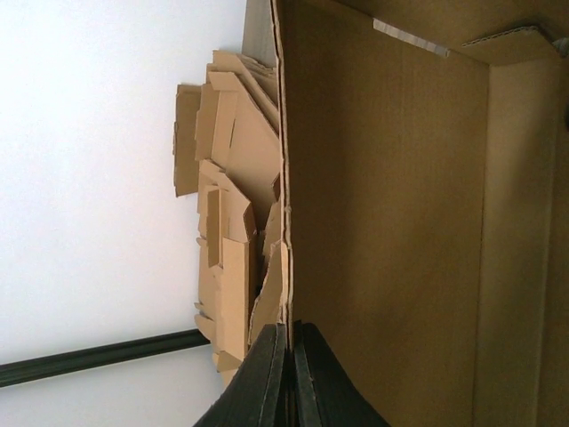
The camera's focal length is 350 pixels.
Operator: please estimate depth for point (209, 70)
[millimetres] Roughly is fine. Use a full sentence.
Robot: The depth of point (209, 70) is 470 mm.
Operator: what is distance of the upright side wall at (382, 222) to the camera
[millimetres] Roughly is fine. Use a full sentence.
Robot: From the look of it, the upright side wall at (382, 222) is 127 mm from the camera.
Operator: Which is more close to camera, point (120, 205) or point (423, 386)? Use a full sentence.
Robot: Depth-wise, of point (120, 205) and point (423, 386), the nearer is point (423, 386).
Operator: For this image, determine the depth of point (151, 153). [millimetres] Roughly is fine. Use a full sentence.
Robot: In camera coordinates, point (151, 153) has a depth of 582 mm.
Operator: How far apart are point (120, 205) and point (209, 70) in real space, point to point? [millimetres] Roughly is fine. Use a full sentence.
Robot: The Euclidean distance from point (120, 205) to point (209, 70) measures 286 mm.
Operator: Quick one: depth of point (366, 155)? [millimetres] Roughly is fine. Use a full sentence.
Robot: The distance from the camera to point (366, 155) comes out to 120 mm.
